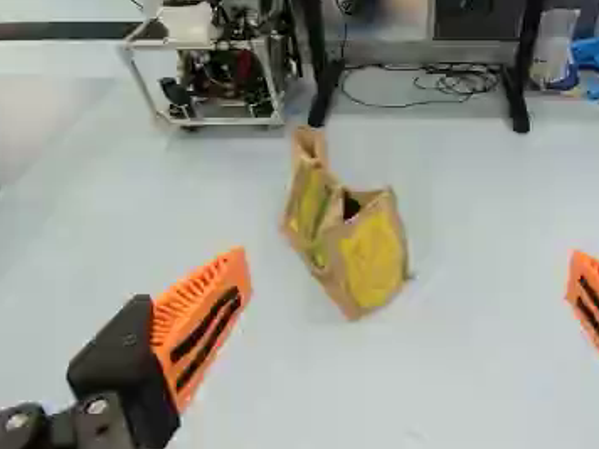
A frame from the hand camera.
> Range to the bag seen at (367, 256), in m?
About 0.977 m.
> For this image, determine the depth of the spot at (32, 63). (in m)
About 2.531 m.
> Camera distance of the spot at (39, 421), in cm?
About 13.3 cm.
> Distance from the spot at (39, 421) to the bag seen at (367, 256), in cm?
About 87.5 cm.
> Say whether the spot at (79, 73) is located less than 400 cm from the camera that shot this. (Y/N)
Y.
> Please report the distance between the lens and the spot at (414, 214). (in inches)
About 51.1 in.
